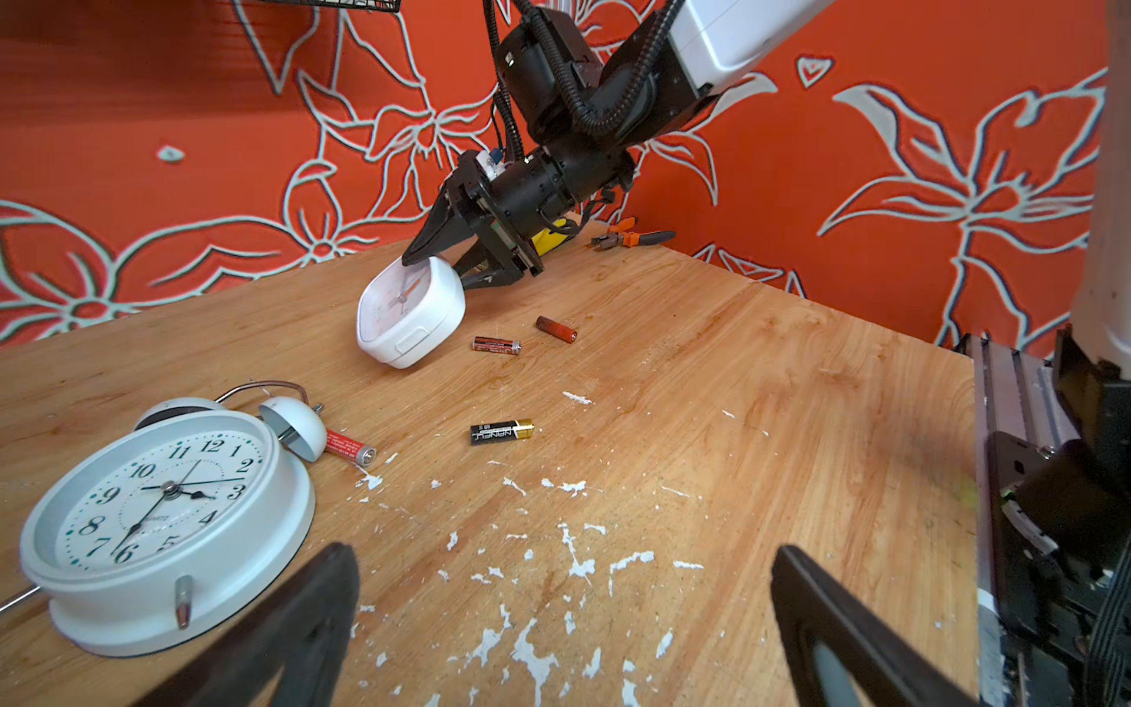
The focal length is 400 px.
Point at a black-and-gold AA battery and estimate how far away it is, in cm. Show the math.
Position in the image: (516, 428)
Edges: (470, 435), (533, 427)
Span in the image = sqrt((533 - 470)^2 + (435 - 427)^2) = 64 px
Actual span ≈ 4.9 cm
Distance = focal length * actual span / span in the image = 400 * 4.9 / 64 = 30.6 cm
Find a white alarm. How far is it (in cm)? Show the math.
Position in the image: (410, 307)
Edges: (363, 350), (453, 269)
Span in the image = sqrt((453 - 363)^2 + (350 - 269)^2) = 121 px
Actual span ≈ 10.1 cm
Distance = focal length * actual span / span in the image = 400 * 10.1 / 121 = 33.4 cm
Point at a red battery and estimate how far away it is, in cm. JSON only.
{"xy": [347, 448], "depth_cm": 29.0}
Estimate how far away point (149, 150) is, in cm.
41.2
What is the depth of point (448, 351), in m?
0.408
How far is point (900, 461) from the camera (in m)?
0.331
